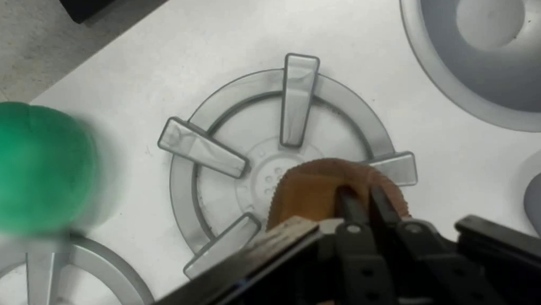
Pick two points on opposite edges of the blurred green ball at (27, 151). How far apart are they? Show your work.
Real size ≈ 6.7 cm
Opposite edges: (27, 103), (27, 237)
Size in the image = 237 - 103 = 134 px
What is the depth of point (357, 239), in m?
0.123
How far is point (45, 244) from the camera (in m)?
0.212
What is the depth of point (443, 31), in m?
0.225
